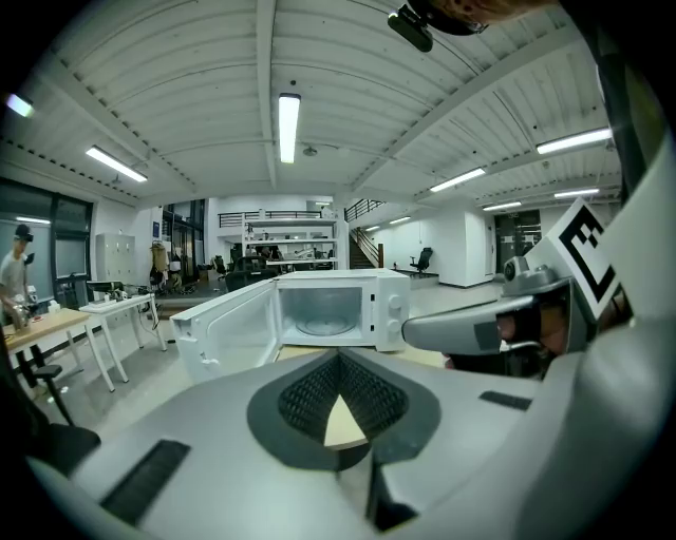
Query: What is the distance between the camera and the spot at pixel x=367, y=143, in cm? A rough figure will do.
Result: 218
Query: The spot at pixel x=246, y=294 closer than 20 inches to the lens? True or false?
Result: True.
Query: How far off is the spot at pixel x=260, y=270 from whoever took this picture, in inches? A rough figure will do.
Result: 54
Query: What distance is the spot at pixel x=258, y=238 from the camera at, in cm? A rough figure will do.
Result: 297
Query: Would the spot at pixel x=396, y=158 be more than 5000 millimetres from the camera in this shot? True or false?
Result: False.
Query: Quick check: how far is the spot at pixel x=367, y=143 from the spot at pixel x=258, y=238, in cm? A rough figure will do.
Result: 263
